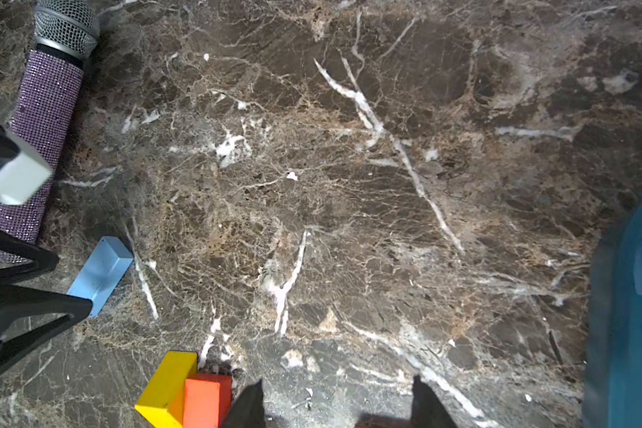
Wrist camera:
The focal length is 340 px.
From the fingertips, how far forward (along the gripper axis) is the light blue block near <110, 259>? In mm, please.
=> 168 mm
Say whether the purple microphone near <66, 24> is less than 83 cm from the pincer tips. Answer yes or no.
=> Yes
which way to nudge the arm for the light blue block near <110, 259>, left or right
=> Left
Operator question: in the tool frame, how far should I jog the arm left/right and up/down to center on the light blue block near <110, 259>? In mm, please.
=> Left 186 mm / down 74 mm
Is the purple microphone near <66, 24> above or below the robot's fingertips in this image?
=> Above
